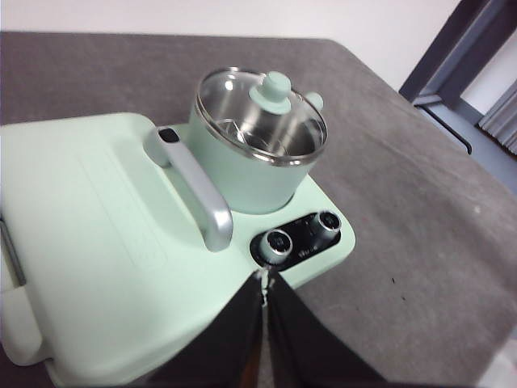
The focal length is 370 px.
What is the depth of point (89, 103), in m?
0.528
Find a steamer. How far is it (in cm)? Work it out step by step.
Pixel: (251, 169)
Endpoints: (193, 105), (308, 171)
Span in the image = sqrt((308 - 193)**2 + (171 - 105)**2) = 133 px
Real span ~ 14.1 cm
Depth = focal length * real span / span in the image = 370 * 14.1 / 133 = 39.2 cm
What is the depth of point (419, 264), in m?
0.560
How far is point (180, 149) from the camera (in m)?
0.354
